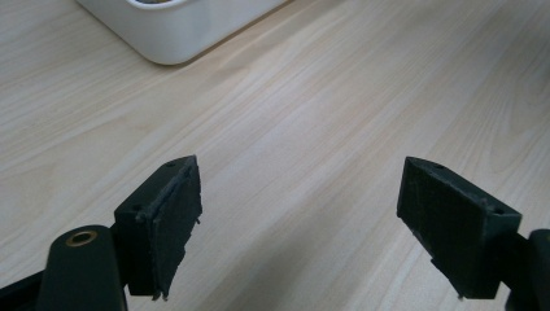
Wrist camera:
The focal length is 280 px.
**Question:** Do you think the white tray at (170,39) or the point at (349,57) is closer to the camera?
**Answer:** The white tray at (170,39) is closer.

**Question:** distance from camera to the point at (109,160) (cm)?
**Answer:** The camera is 16 cm from the point at (109,160).

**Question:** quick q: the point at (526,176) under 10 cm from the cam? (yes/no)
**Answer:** No.

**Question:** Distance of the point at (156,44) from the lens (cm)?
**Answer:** 17 cm or so.

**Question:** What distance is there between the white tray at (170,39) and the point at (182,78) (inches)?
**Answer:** Best guess: 1 in.

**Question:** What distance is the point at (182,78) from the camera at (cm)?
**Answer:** It's about 19 cm away.

